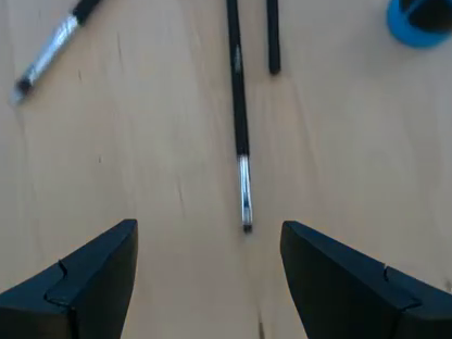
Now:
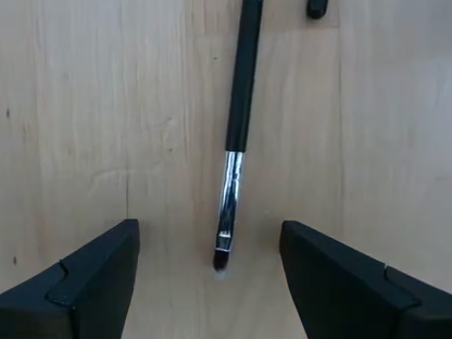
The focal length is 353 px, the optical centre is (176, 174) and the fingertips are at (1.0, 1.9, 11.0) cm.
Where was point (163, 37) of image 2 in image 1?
[189, 98]
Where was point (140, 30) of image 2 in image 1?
[175, 97]
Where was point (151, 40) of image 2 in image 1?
[182, 101]
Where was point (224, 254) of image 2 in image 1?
[249, 226]
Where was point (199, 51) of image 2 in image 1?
[211, 103]
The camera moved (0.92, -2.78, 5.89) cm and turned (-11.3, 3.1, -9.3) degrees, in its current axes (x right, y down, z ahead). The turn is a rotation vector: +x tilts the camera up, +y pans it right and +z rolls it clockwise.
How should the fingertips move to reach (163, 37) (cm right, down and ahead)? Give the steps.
Same point in image 1: (189, 98)
Lens distortion: small
Without the rotation = (189, 98) rotated by (11.3, -3.1, 9.3) degrees = (189, 23)
Disparity in x = 189 - 163 = 26 px
Pixels from centre = 189 - 176 = 13 px
Depth = (focal length * move right - pixels from centre * move ahead) / disparity = (353 * 0.92 - 13 * 5.89) / 26 = (324.76 - 76.57) / 26 = 248.19 / 26 = 9.5 cm
Right of the camera = (x - centre x) * depth / focal length = (163 - 176) * 9.5 / 353 = -0.3 cm
Down from the camera = (y - centre y) * depth / focal length = (37 - 174) * 9.5 / 353 = -3.7 cm
From the fingertips = (right, down, depth) - fingertips = (-0.3, -3.7, 9.5) - (1.0, 1.9, 11.0) = (-1.3, -5.6, -1.5) cm
Between the fingers? no
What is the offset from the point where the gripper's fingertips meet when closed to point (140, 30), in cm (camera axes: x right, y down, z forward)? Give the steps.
Same point in image 1: (175, 97)
Lens distortion: small
Without the rotation = (175, 97) rotated by (11.3, -3.1, 9.3) degrees = (174, 19)
Disparity in x = 174 - 140 = 34 px
Pixels from centre = 174 - 176 = -2 px
Depth = (focal length * move right - pixels from centre * move ahead) / disparity = (353 * 0.92 - (-2) * 5.89) / 34 = (324.76 - (-11.78)) / 34 = 336.54 / 34 = 9.9 cm
Right of the camera = (x - centre x) * depth / focal length = (140 - 176) * 9.9 / 353 = -1.0 cm
Down from the camera = (y - centre y) * depth / focal length = (30 - 174) * 9.9 / 353 = -4.0 cm
From the fingertips = (right, down, depth) - fingertips = (-1.0, -4.0, 9.9) - (1.0, 1.9, 11.0) = (-2.0, -5.9, -1.1) cm
Between the fingers? no
